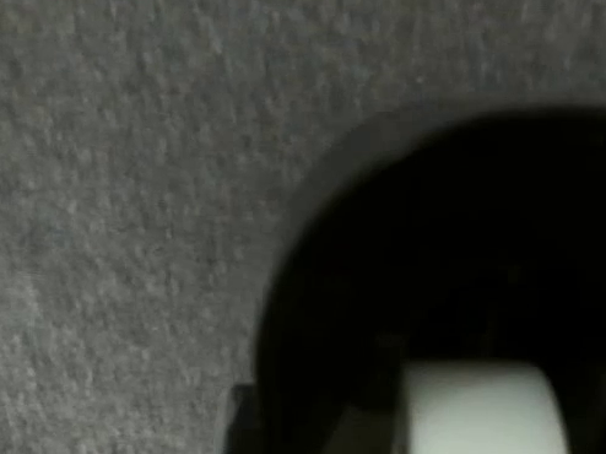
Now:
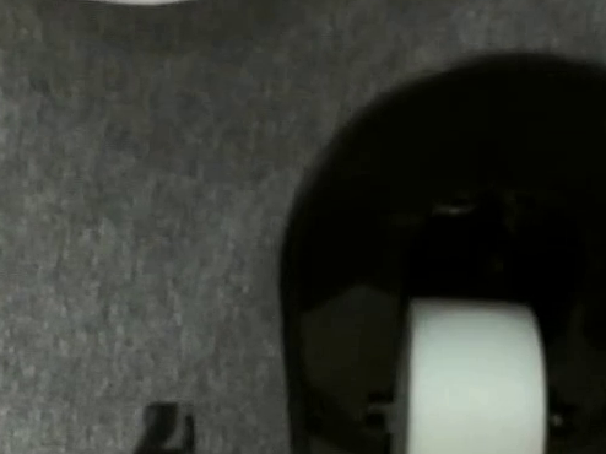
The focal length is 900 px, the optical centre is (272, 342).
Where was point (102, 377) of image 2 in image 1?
[157, 142]
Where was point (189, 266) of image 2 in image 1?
out of view
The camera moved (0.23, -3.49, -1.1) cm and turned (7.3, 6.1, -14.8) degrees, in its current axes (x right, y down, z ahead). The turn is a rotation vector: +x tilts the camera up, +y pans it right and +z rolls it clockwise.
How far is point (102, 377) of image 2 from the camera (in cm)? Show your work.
In image 1: (157, 142)
Lens distortion: small
Without the rotation = (157, 142) rotated by (-7.3, -6.1, 14.8) degrees = (103, 222)
Shift in y = 222 - 377 = -155 px
Pixels from centre = 222 - 342 = -120 px
Depth = (focal length * move down - pixels from centre * move ahead) / shift = (900 * (-3.49) - (-120) * (-1.1)) / (-155) = (-3141 - 132) / (-155) = -3273 / (-155) = 21.1 cm
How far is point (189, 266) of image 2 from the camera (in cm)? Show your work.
In image 1: out of view, so can't triangulate
Depth by eye ≈ 20.0 cm
